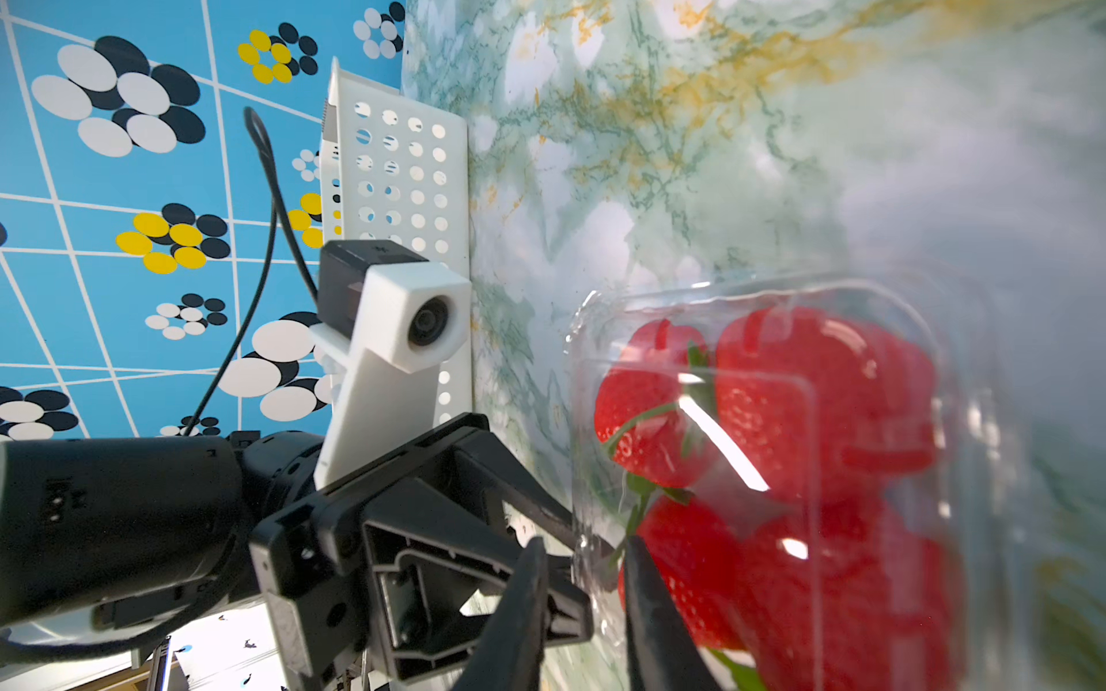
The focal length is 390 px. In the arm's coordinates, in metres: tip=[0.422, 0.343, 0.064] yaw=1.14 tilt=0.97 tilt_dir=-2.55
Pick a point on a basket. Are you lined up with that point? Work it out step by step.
Basket: pixel (407, 167)
Going straight down, the gripper lands at: (702, 500)
Error right in the picture ≈ -0.201 m
Error up in the picture ≈ 0.154 m
Picture right, in the arm's axes = (cos(yaw), sin(yaw)) = (cos(1.14), sin(1.14)) = (0.418, 0.909)
Picture up, in the arm's axes = (-sin(yaw), cos(yaw)) = (-0.909, 0.418)
Move = error right · picture right + error up · picture up = -0.201 · (0.418, 0.909) + 0.154 · (-0.909, 0.418) = (-0.224, -0.118) m
Target = tip + move = (0.422, 0.343) + (-0.224, -0.118) = (0.198, 0.225) m
Distance to move = √((-0.224)² + (-0.118)²) = 0.253 m
Lined up (within 0.02 m)? 0.253 ≥ 0.02, so no
